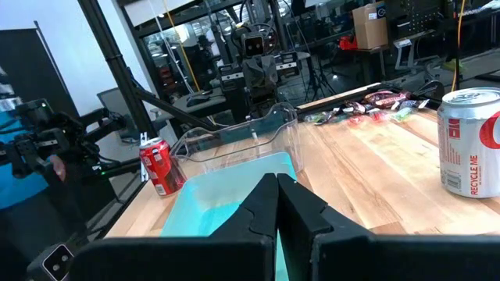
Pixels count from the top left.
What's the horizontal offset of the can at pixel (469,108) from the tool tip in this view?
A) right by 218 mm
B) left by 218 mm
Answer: A) right by 218 mm
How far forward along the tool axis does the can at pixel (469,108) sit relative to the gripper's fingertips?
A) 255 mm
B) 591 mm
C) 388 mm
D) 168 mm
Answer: D) 168 mm
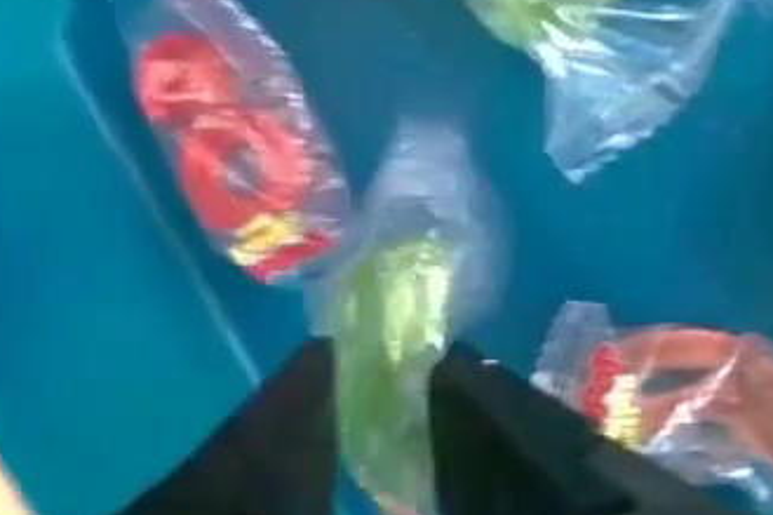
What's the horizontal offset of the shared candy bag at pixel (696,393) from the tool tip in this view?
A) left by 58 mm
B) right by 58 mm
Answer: B) right by 58 mm
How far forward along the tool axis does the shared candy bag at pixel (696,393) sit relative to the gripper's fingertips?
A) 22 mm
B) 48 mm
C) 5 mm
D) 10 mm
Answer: A) 22 mm
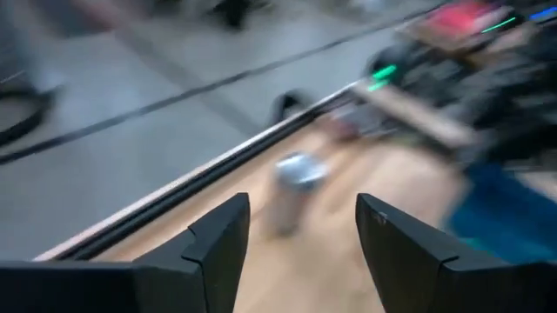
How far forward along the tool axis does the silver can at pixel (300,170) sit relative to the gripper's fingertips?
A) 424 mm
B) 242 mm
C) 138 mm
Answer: B) 242 mm
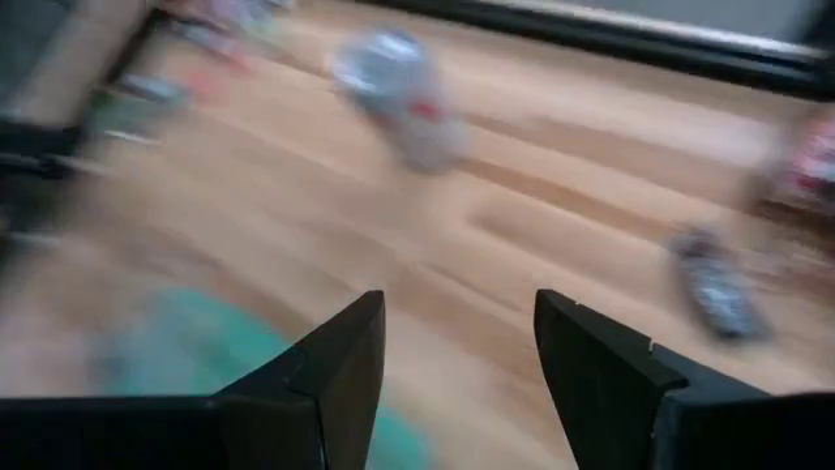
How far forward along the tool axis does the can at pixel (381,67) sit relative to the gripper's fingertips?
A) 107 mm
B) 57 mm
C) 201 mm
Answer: C) 201 mm
